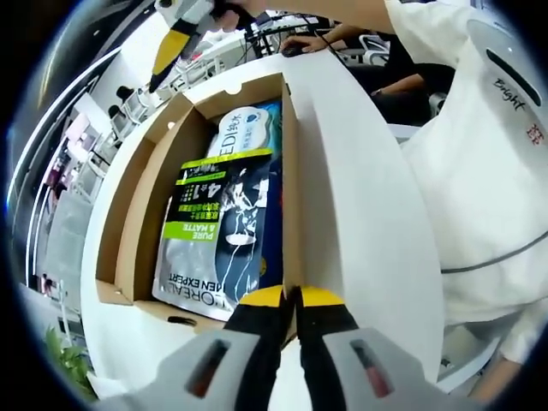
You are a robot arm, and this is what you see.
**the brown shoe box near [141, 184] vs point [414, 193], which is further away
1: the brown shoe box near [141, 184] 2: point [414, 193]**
1

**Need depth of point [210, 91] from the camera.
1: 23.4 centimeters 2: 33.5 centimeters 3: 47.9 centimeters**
3

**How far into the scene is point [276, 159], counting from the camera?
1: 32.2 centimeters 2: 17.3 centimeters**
2

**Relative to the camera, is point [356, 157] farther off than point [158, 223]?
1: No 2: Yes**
2

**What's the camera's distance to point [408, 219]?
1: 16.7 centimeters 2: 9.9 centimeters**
1

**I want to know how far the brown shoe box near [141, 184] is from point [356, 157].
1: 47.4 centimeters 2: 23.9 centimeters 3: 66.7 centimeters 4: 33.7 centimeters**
4

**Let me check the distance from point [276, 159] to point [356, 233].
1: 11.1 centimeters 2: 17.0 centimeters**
1

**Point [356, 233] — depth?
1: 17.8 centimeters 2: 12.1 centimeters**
1

